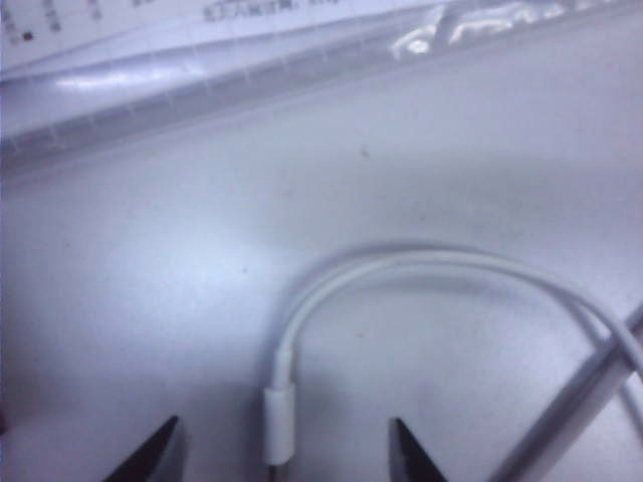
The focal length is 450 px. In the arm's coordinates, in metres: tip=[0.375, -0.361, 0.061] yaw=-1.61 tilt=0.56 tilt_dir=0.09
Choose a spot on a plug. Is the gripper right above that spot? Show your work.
Plug: at (278, 427)
Spot straight below the gripper: (302, 389)
Gap right in the picture ~ -0.006 m
Gap up in the picture ~ -0.009 m
Picture right, in the arm's axes = (cos(yaw), sin(yaw)) = (cos(-1.61), sin(-1.61)) = (-0.039, -0.999)
Picture up, in the arm's axes = (-sin(yaw), cos(yaw)) = (0.999, -0.039)
Move = gap right * picture right + gap up * picture up = -0.006 * (-0.039, -0.999) + (-0.009) * (0.999, -0.039) = (-0.009, 0.006) m
New position = tip + move = (0.375, -0.361) + (-0.009, 0.006) = (0.366, -0.355) m
Length of the move = sqrt((-0.009)**2 + 0.006**2) = 0.011 m
Lined up (within 0.02 m)? 0.011 < 0.02, so yes
